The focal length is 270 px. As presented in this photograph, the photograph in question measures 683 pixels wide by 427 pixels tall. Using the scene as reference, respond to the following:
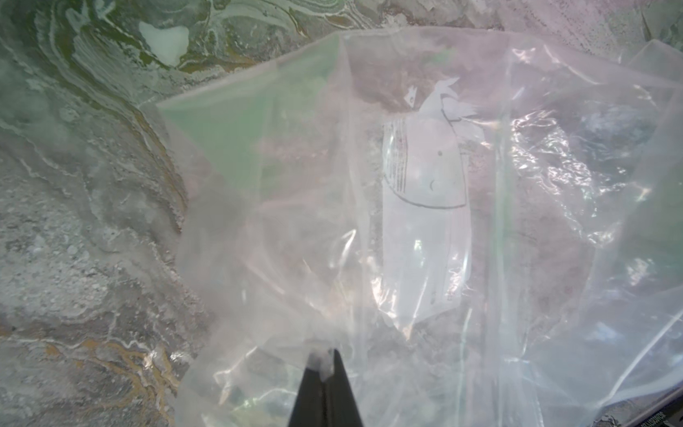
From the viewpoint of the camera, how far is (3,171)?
109 mm

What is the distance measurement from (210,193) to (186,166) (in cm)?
1.8

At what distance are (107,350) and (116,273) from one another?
0.038m

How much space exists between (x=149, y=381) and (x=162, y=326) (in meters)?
0.030

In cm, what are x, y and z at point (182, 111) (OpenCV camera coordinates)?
(-8.0, -4.8, 13.3)

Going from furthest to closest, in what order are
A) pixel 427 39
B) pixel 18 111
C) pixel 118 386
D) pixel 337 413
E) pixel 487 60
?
pixel 487 60
pixel 427 39
pixel 118 386
pixel 18 111
pixel 337 413

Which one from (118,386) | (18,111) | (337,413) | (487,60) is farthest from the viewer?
(487,60)

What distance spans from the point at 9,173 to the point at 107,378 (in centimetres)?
10.2

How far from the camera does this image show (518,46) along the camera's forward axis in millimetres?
210

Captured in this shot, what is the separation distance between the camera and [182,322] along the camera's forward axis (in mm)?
146

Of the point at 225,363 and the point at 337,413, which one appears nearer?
the point at 337,413

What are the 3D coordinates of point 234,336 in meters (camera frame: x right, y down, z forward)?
(-0.064, 0.068, 0.159)

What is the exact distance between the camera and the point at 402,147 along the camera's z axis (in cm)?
18.2

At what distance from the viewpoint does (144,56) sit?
0.404ft

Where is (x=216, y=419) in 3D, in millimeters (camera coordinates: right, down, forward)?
(-75, 115, 162)

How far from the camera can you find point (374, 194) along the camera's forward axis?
17.7cm

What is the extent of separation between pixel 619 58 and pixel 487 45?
0.157m

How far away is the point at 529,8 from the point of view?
21.1 centimetres

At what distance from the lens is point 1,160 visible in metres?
0.108

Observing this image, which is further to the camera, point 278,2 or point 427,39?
point 427,39

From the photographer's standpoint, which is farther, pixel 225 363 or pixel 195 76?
pixel 225 363

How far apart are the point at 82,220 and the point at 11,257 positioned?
0.101 feet

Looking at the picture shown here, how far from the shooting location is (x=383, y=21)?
167mm
